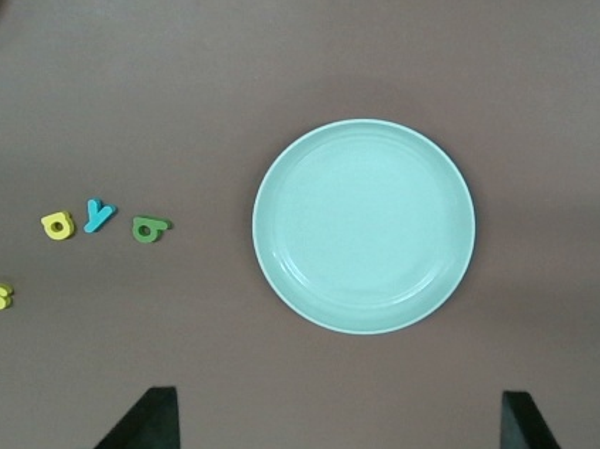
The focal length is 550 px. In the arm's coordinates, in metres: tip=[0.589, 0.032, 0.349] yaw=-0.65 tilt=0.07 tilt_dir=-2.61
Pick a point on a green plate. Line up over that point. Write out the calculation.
Green plate: pixel (365, 225)
Spot straight below the gripper: (375, 200)
Error right in the image ≈ -0.010 m
Error up in the image ≈ -0.024 m
Image right, in the arm's axes = (cos(yaw), sin(yaw)) = (cos(-0.65), sin(-0.65)) = (0.796, -0.605)
Image up, in the arm's axes = (-sin(yaw), cos(yaw)) = (0.605, 0.796)
Move = error right × image right + error up × image up = -0.010 × (0.796, -0.605) + (-0.024) × (0.605, 0.796) = (-0.022, -0.013) m
New position = tip + move = (0.589, 0.032) + (-0.022, -0.013) = (0.567, 0.019) m
Length of the move = √((-0.022)² + (-0.013)²) = 0.026 m
Lined up before moving (within 0.02 m)? 0.026 ≥ 0.02, so no
